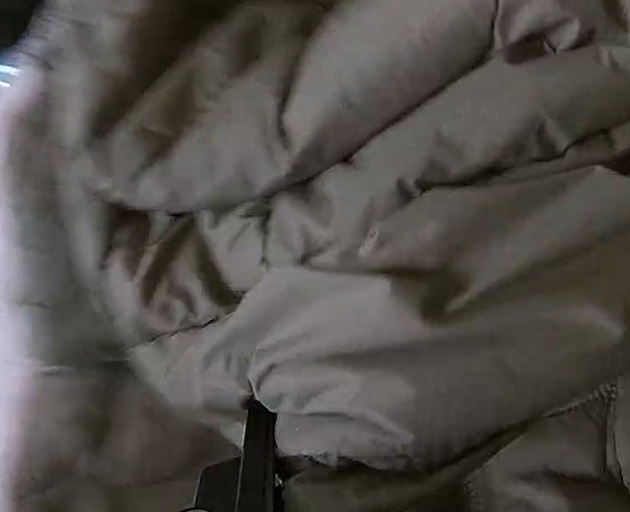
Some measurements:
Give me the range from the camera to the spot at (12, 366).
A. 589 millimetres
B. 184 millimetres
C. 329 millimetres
C
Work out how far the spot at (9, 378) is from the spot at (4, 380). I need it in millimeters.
7 millimetres
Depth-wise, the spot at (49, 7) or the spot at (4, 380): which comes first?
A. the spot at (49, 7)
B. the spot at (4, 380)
B
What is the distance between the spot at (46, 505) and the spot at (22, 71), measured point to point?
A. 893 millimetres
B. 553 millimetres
B
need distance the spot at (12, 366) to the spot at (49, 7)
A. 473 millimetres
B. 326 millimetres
A
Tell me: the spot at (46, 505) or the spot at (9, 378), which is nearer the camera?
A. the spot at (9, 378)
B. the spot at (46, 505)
B
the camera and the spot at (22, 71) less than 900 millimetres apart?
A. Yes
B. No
A
